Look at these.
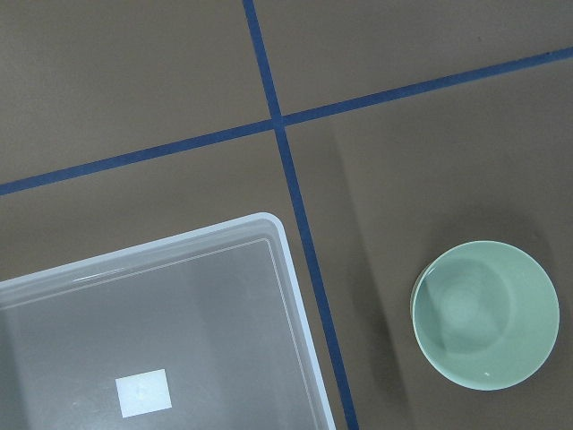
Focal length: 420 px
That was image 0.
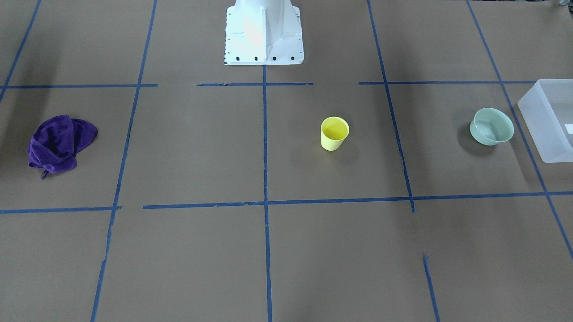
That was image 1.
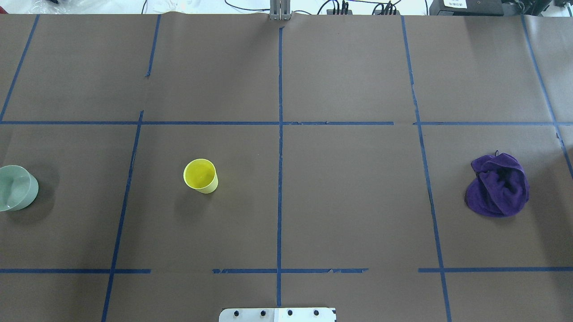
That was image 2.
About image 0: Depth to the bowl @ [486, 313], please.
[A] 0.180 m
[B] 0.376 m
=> B
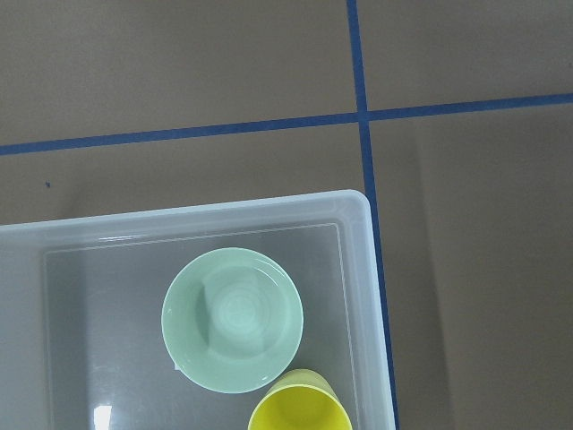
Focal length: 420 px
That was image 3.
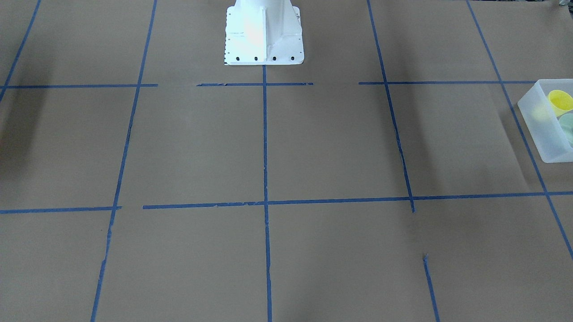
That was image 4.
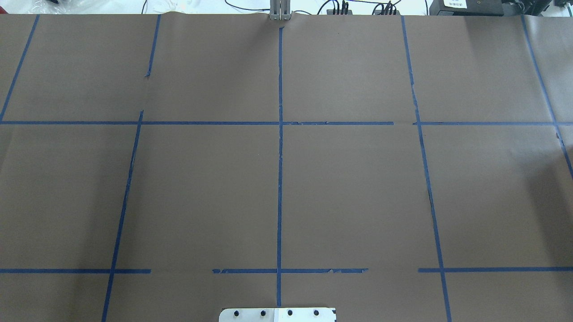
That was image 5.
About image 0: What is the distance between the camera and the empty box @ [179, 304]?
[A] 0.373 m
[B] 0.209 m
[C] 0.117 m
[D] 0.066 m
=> A
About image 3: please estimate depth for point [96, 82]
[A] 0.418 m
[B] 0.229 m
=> A
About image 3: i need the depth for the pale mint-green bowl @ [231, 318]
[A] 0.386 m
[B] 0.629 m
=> A
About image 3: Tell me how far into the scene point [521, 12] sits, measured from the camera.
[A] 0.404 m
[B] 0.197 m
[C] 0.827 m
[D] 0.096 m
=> A
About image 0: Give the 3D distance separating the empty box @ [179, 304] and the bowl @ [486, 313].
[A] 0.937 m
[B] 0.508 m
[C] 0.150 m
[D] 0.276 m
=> D
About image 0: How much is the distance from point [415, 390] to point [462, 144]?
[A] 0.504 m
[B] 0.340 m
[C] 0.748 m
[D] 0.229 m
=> D
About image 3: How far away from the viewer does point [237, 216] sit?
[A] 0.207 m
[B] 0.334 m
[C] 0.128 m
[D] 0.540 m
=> B
